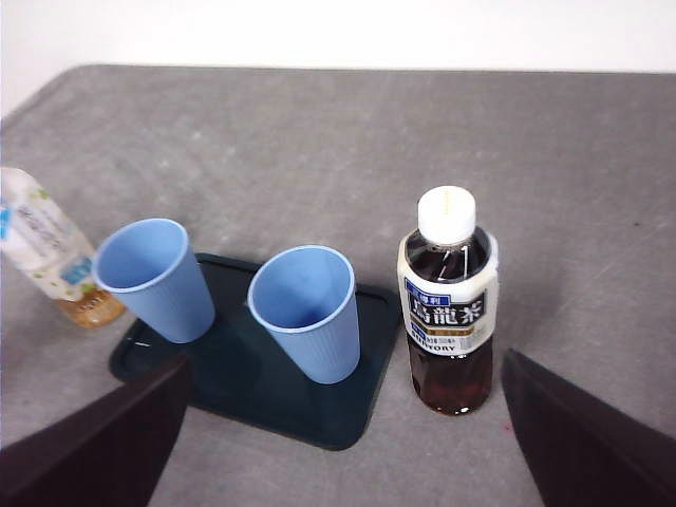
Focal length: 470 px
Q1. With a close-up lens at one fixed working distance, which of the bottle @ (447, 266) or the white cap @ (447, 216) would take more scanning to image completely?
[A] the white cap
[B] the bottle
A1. B

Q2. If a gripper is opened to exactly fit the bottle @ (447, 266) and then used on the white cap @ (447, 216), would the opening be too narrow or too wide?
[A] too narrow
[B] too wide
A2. B

